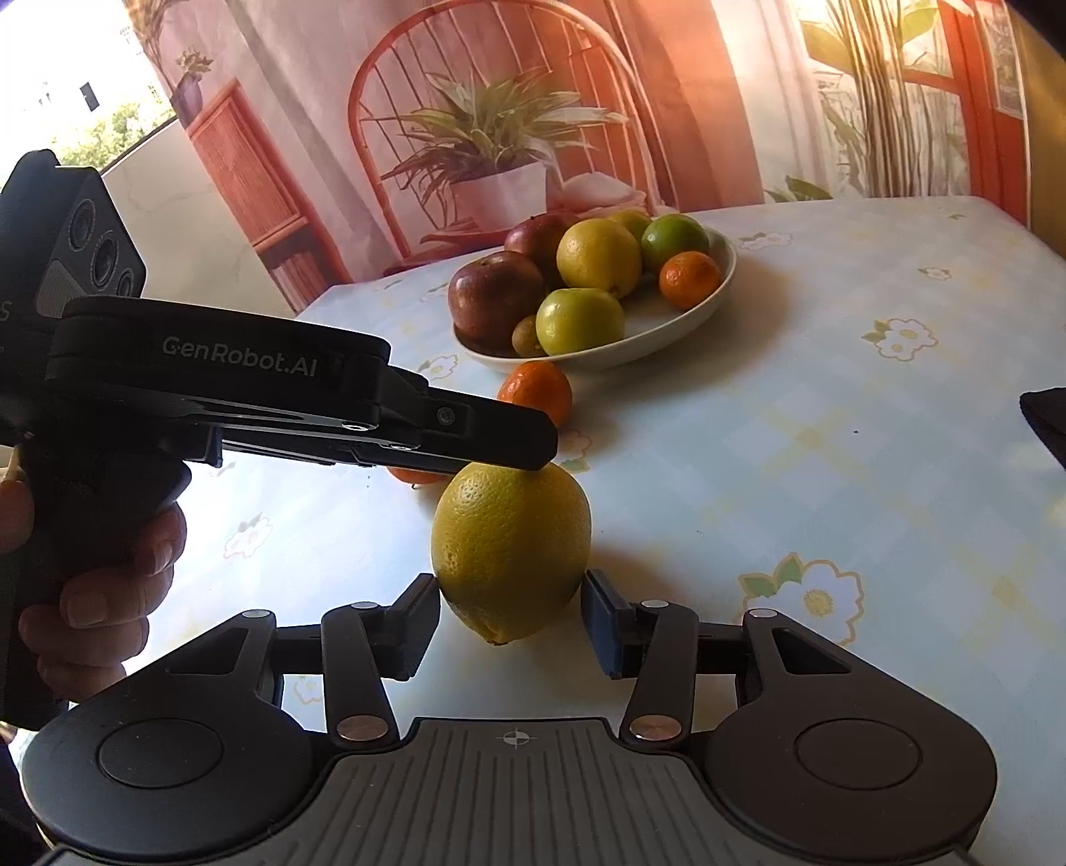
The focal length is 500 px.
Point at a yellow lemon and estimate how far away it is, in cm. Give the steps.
Pixel: (510, 547)
Edges: (511, 467), (511, 642)
Span in pixels = 642 − 467 = 175 px
Real span ≈ 4.9 cm
Distance = focal length × real span / span in pixels = 500 × 4.9 / 175 = 14.0 cm
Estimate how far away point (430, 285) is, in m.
0.509
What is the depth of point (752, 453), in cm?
19.8
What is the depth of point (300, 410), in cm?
10.3
